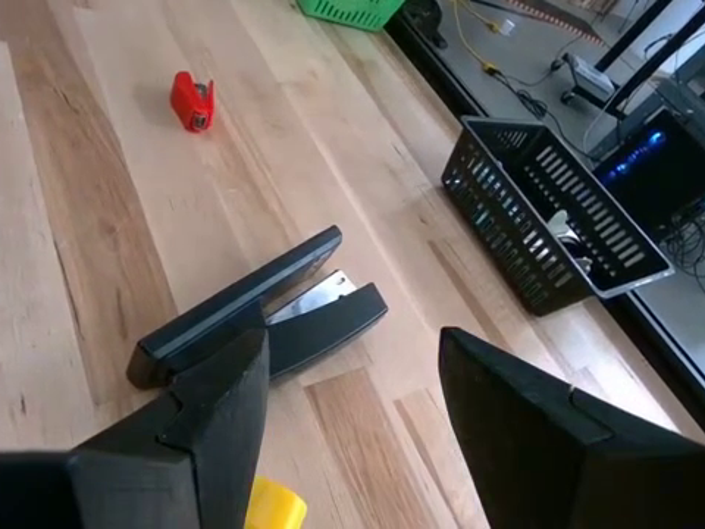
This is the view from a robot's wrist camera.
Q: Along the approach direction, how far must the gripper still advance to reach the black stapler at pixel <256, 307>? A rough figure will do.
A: 0.09 m
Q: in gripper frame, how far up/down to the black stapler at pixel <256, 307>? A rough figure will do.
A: down 0.03 m
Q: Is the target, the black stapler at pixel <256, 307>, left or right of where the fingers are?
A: left
